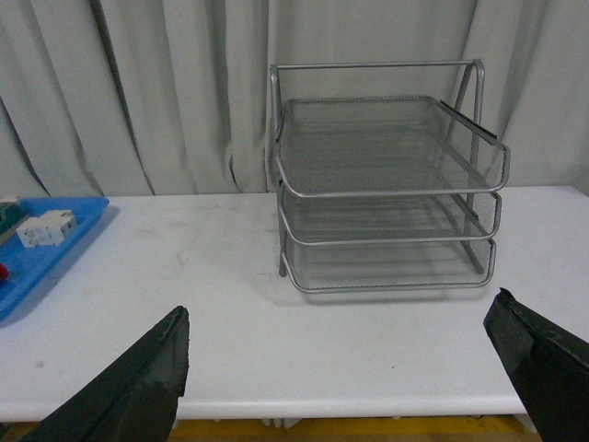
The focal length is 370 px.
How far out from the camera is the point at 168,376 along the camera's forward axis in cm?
8.5

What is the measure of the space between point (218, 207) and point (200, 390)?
394 millimetres

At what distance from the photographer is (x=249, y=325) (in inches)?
17.72

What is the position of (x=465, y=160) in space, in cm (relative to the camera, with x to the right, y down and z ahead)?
(23.7, -9.0, 50.8)

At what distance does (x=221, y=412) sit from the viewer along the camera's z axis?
36.2 centimetres

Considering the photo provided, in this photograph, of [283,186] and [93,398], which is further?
[283,186]

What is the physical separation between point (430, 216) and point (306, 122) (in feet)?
0.912

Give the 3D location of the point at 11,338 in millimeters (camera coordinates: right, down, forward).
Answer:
(-346, 138, 443)

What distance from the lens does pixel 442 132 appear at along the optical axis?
0.605 m

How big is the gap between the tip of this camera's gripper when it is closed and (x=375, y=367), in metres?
0.330

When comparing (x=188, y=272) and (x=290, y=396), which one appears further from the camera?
(x=188, y=272)

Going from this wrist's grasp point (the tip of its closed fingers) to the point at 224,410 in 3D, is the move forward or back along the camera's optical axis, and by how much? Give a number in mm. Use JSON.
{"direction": "forward", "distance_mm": 261}

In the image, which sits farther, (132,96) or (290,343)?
(132,96)

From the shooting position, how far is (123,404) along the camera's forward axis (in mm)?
68

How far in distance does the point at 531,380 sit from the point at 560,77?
0.710m

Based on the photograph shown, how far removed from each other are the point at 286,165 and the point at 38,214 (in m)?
0.538

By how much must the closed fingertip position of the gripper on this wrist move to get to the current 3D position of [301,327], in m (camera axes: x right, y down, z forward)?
(0.000, 0.102, 0.347)

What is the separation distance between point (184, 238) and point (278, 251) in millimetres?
168

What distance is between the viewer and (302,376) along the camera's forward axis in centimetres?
38.8

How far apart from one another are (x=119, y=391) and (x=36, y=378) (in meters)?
0.432

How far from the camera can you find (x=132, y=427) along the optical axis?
2.80 inches

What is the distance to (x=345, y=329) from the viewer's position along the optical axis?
0.443 metres

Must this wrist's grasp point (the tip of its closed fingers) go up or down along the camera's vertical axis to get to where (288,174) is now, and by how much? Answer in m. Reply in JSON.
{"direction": "up", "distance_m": 0.078}

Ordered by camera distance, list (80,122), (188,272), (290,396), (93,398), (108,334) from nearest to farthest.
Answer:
(93,398) < (290,396) < (108,334) < (188,272) < (80,122)

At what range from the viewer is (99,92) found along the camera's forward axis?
622 mm

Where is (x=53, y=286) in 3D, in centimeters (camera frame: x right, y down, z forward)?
(-34.7, 8.8, 52.3)

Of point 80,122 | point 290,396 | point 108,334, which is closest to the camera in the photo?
point 290,396
